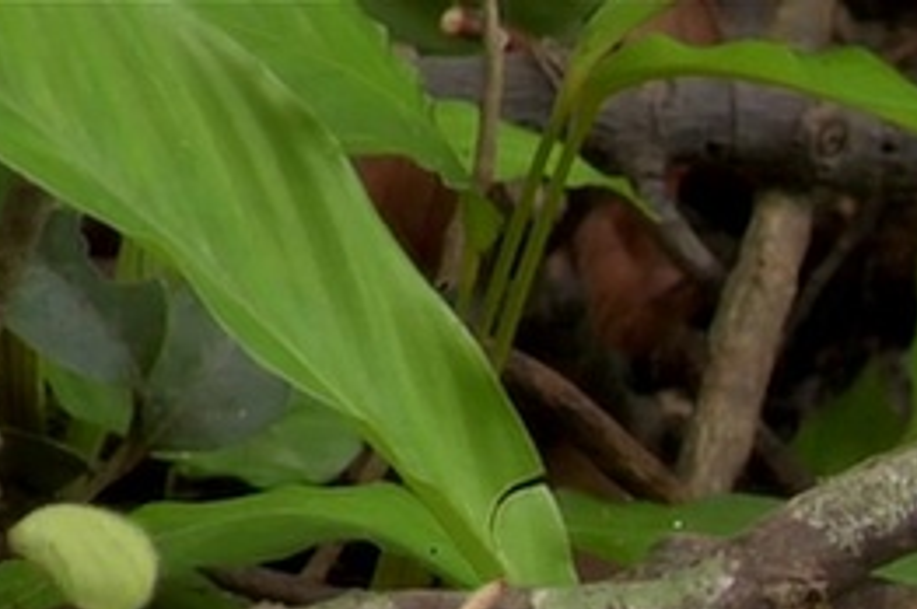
**Question:** Let me know the depth of the cut leaf piece at pixel (89, 558). (Unit: mm) Roughly is fine.
**Answer:** 381 millimetres.

**Question:** Which is closer: the surface at (22, 393), the surface at (15, 40)?
**Answer:** The surface at (15, 40).

**Question:** Guess how far the surface at (99, 117) is from the lens. (Unit: mm) Roughly is fine.
**Answer:** 416 millimetres.

**Question:** Quick one: depth of the surface at (50, 537) in mm? Roughly is fine.
**Answer:** 381 millimetres.

